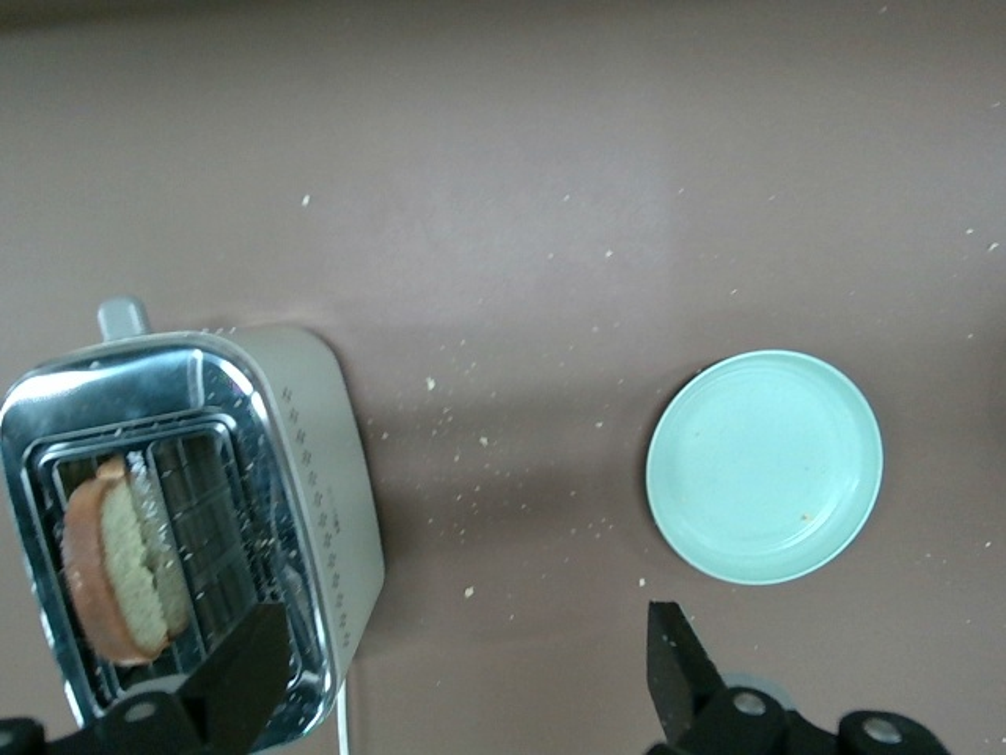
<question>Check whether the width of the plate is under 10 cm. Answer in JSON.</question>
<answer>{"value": false}</answer>
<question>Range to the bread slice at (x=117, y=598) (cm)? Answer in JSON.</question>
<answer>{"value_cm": 29.9}</answer>
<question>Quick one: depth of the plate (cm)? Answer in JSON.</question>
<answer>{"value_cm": 51.9}</answer>
